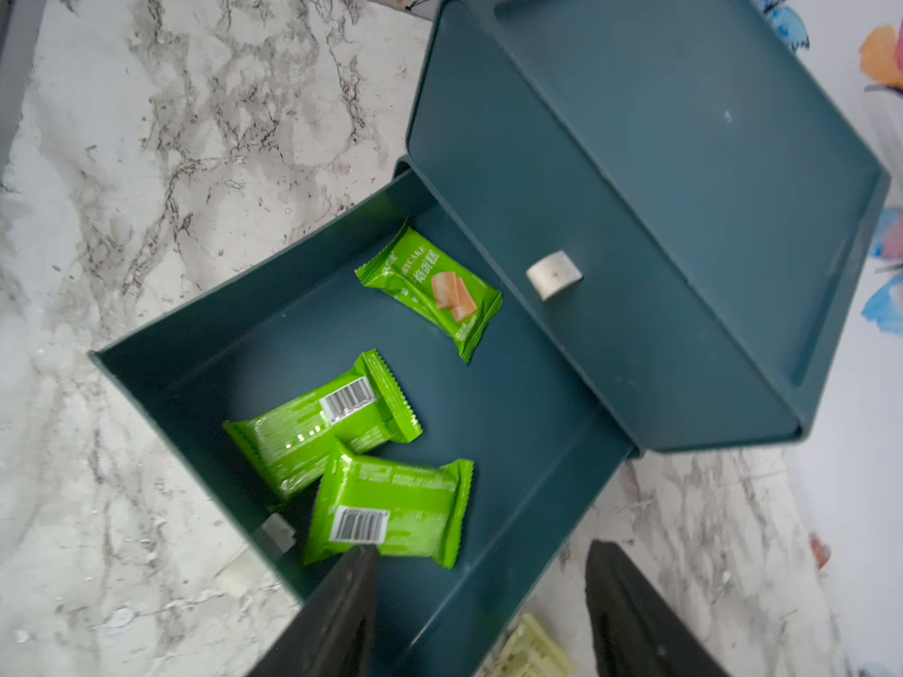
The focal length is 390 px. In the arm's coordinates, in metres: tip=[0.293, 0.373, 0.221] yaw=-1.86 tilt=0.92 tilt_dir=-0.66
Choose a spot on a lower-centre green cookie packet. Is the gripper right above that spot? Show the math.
Lower-centre green cookie packet: pixel (388, 505)
Spot straight below the gripper: (376, 540)
Gap right in the image ≈ 0.004 m
Gap up in the image ≈ 0.016 m
Image right, in the arm's axes = (cos(yaw), sin(yaw)) = (cos(-1.86), sin(-1.86)) = (-0.285, -0.958)
Image up, in the arm's axes = (-sin(yaw), cos(yaw)) = (0.958, -0.285)
Move = gap right × image right + gap up × image up = 0.004 × (-0.285, -0.958) + 0.016 × (0.958, -0.285) = (0.014, -0.008) m
Goal = tip + move = (0.293, 0.373) + (0.014, -0.008) = (0.307, 0.365) m
Distance to move = √(0.014² + (-0.008)²) = 0.016 m
Lined up (within 0.02 m)? 0.016 < 0.02, so yes
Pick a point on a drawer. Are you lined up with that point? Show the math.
Drawer: pixel (285, 339)
Spot straight below the gripper: (376, 540)
Gap right in the image ≈ -0.055 m
Gap up in the image ≈ 0.095 m
Image right, in the arm's axes = (cos(yaw), sin(yaw)) = (cos(-1.86), sin(-1.86)) = (-0.285, -0.958)
Image up, in the arm's axes = (-sin(yaw), cos(yaw)) = (0.958, -0.285)
Move = gap right × image right + gap up × image up = -0.055 × (-0.285, -0.958) + 0.095 × (0.958, -0.285) = (0.107, 0.026) m
Goal = tip + move = (0.293, 0.373) + (0.107, 0.026) = (0.400, 0.399) m
Distance to move = √(0.107² + 0.026²) = 0.110 m
Lined up (within 0.02 m)? 0.110 ≥ 0.02, so no
